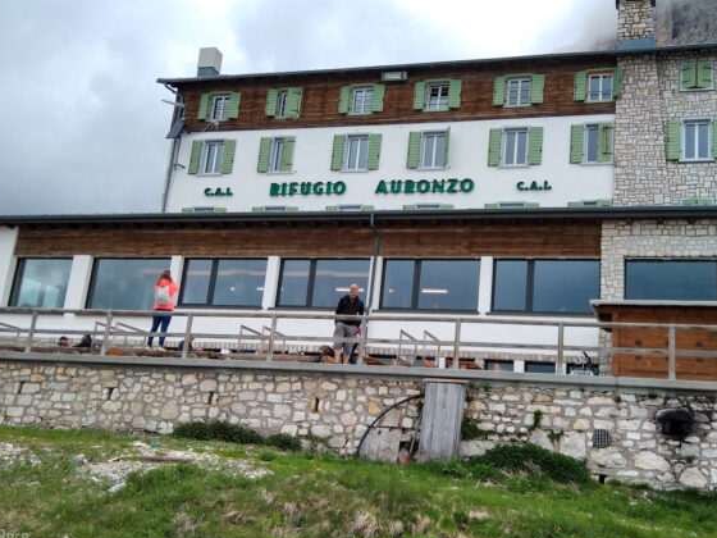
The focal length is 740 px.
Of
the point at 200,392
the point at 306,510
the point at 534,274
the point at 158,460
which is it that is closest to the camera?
the point at 306,510

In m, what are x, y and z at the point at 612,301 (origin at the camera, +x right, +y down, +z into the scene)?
(4.85, 0.62, 13.89)

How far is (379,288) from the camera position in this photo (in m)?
20.3

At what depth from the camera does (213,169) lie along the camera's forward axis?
30890mm

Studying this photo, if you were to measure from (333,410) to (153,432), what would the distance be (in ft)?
13.1

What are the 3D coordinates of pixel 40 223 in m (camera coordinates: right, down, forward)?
(-9.95, -1.42, 24.19)

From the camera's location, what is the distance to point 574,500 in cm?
1107

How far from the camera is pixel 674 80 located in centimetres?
2613

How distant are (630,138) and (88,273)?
728 inches

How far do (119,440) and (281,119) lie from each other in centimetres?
1872

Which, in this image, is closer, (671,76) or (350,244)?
(350,244)

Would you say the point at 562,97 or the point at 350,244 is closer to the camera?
the point at 350,244

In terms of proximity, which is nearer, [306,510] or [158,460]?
[306,510]

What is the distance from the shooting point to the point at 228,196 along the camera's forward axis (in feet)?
98.7

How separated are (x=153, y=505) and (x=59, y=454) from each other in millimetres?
3510

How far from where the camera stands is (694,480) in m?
11.9

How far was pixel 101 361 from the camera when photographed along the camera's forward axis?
1659 centimetres

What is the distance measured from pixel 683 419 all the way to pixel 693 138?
53.9 ft

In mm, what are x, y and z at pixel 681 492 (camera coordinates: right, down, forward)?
(5283, 3653, 11763)

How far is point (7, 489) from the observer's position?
10777 millimetres

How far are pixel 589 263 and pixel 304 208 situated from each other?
12613mm

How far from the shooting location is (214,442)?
14.4 m

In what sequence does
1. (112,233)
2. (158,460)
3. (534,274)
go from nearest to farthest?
(158,460), (534,274), (112,233)
